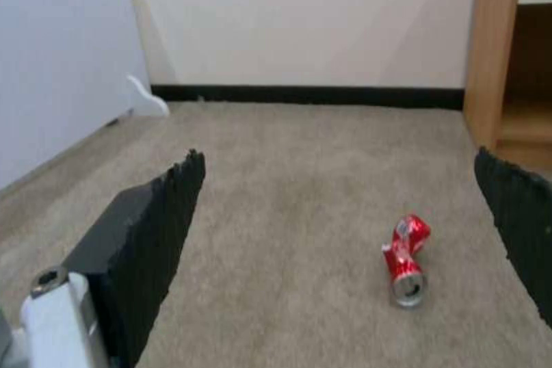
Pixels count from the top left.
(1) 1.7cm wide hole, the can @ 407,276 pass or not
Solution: no
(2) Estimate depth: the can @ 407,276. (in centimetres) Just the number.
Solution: 46.6
